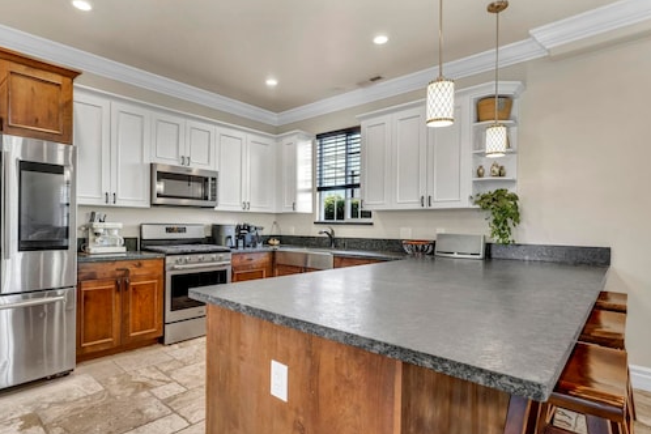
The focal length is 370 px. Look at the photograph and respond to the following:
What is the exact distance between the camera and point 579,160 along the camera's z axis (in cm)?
312

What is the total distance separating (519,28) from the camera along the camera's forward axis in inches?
123

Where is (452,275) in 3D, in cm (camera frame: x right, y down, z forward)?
(74, 34, 218)

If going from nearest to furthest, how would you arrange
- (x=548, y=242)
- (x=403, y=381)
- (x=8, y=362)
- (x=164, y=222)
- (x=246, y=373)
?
(x=403, y=381) → (x=246, y=373) → (x=8, y=362) → (x=548, y=242) → (x=164, y=222)

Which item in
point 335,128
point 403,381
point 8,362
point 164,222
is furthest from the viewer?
point 335,128

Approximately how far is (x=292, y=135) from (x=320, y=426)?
4.17 m

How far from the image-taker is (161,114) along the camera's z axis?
3804mm

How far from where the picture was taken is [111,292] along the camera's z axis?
10.0 feet

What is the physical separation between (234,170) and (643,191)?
387 cm

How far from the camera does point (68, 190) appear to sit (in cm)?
268

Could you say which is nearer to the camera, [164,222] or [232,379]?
[232,379]

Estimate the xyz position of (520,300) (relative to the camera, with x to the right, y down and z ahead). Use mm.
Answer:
(769, 333, 1493)

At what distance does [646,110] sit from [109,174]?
4.45 meters

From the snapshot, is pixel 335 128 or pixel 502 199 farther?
pixel 335 128

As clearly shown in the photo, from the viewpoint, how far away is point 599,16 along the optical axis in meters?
2.92

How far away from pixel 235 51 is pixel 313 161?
6.10 ft

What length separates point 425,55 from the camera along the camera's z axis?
3547mm

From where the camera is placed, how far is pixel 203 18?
2860mm

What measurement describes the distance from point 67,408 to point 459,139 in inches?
145

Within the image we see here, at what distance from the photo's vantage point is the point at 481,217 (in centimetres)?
357

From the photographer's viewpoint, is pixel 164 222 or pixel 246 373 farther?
pixel 164 222

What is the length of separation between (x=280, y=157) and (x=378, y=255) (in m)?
2.14

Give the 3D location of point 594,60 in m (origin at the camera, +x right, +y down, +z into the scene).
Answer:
(2.10, -1.22, 3.10)
